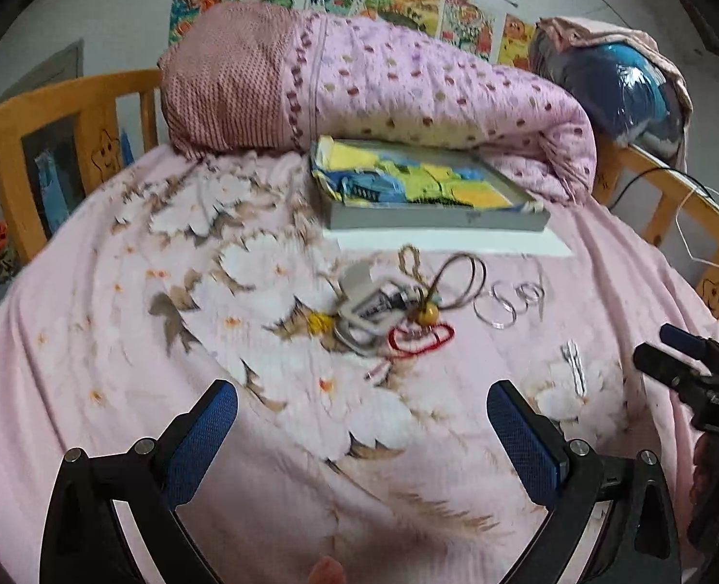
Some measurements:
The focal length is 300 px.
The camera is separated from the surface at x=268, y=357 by 188 mm.
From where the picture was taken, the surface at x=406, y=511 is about 121 mm away.
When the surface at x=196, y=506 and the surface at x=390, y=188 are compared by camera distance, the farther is the surface at x=390, y=188.
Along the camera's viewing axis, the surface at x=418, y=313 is 232 mm out.
